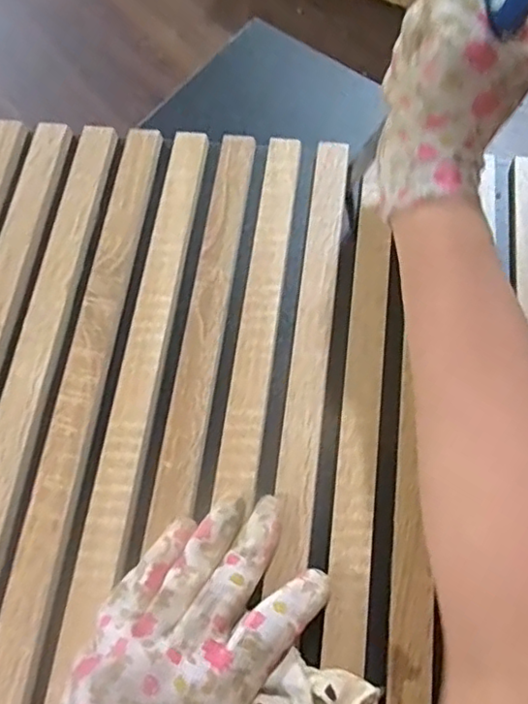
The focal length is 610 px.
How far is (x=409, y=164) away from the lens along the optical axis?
0.913 feet

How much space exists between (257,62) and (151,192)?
0.141m

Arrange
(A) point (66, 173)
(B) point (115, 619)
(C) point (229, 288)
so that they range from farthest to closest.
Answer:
1. (A) point (66, 173)
2. (C) point (229, 288)
3. (B) point (115, 619)

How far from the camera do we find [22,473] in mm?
336

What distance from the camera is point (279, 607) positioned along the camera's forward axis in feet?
0.883

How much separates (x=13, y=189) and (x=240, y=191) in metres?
0.145

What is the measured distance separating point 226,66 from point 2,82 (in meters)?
0.247

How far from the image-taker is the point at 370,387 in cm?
32.9

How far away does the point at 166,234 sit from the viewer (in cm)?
37.7

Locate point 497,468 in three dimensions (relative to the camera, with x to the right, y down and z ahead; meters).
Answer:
(0.091, 0.045, 0.230)

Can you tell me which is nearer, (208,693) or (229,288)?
(208,693)

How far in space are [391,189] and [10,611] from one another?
0.274 metres

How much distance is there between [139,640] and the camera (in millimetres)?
268

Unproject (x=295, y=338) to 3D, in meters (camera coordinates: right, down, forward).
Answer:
(0.018, -0.008, 0.344)

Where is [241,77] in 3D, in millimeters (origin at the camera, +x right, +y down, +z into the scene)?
(-15, -198, 439)

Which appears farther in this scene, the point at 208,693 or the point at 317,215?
the point at 317,215

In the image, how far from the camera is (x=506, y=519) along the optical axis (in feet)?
0.733

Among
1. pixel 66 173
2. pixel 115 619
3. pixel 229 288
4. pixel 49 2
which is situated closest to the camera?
pixel 115 619

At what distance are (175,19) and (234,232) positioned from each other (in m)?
0.329

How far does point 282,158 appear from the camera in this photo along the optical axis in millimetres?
388

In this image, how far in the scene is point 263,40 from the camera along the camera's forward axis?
1.499 feet

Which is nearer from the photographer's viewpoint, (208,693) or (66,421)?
(208,693)

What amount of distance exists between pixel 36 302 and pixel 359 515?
0.731ft
